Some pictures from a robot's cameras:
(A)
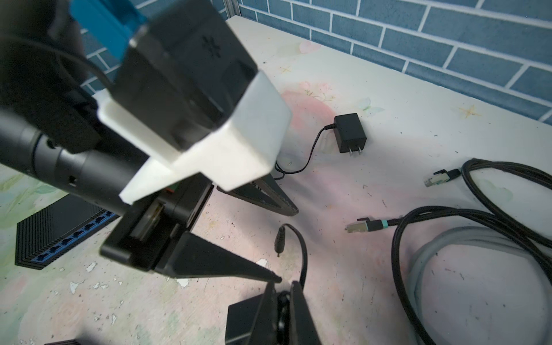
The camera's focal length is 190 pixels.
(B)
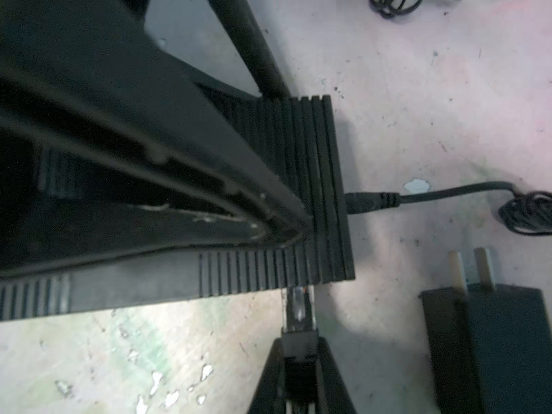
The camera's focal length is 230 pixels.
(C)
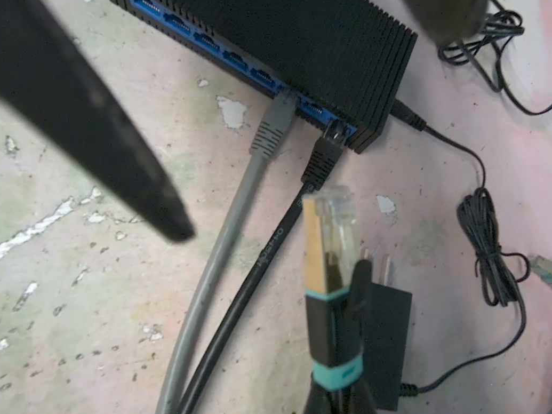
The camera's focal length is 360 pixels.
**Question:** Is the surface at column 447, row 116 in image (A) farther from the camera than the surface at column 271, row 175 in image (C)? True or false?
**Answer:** true

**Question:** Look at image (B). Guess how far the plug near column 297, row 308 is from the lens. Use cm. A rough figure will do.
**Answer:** 8

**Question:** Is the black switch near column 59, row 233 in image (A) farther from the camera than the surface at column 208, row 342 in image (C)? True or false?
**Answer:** true

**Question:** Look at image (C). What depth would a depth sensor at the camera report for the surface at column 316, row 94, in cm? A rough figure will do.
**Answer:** 17

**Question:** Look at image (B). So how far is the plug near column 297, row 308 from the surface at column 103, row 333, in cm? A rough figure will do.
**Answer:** 8

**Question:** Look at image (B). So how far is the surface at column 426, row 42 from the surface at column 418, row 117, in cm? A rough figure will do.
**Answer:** 4

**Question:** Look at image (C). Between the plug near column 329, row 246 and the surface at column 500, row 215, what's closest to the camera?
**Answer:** plug near column 329, row 246

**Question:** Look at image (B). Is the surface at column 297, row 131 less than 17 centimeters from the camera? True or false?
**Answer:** true

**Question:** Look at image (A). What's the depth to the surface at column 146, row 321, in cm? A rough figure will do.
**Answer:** 21

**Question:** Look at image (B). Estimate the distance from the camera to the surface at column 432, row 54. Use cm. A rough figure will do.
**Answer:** 12

